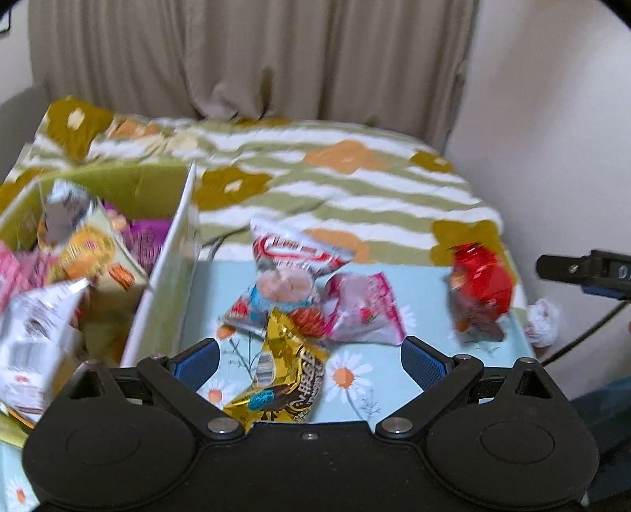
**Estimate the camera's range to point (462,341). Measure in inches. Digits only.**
12.2

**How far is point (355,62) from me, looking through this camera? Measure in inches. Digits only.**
41.0

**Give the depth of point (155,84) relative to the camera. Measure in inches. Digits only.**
40.0

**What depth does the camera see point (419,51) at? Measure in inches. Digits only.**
37.9

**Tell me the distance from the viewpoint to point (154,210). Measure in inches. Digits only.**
12.5

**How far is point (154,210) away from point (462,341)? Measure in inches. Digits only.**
15.9

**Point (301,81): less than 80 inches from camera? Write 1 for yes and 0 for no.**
1

